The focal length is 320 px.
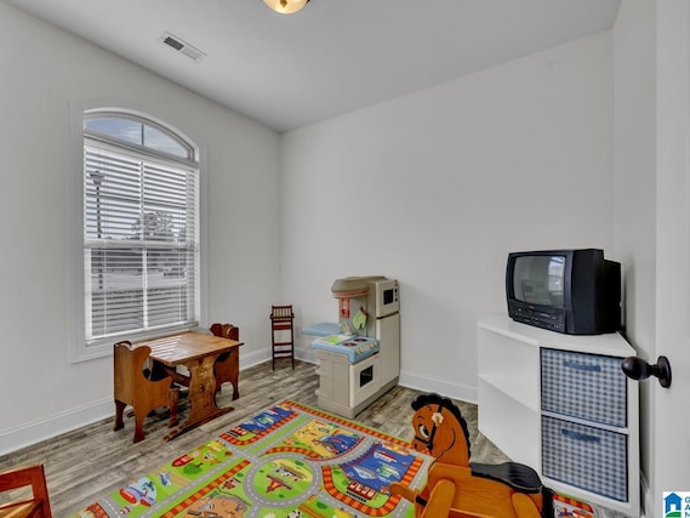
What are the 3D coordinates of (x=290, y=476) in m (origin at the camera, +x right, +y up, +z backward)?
(-0.31, -1.24, -1.82)

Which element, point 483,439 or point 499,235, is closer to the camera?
point 483,439

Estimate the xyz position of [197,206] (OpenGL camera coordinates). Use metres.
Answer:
(-1.49, 0.52, -3.18)

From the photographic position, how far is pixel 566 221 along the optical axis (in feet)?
7.77

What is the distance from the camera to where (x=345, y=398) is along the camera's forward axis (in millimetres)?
2498

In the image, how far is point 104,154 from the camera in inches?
101

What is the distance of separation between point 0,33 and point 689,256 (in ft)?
11.4

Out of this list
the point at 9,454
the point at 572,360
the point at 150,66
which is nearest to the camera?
the point at 572,360

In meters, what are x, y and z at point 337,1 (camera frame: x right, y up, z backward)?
(-0.05, 1.61, -1.99)

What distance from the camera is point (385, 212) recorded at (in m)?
3.23

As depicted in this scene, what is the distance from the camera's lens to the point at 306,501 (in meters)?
1.63

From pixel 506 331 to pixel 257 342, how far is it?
2.75m

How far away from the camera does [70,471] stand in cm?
187

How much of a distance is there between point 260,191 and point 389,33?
2177 mm

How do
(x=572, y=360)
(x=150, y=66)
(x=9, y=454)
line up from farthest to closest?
(x=150, y=66), (x=9, y=454), (x=572, y=360)

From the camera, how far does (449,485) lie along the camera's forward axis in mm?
1128

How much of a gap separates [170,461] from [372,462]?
1.24m

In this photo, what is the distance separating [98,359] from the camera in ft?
8.13

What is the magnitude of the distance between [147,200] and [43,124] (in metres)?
0.83

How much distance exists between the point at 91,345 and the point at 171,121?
6.59ft

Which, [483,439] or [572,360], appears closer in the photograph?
[572,360]

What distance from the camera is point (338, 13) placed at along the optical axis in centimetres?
209
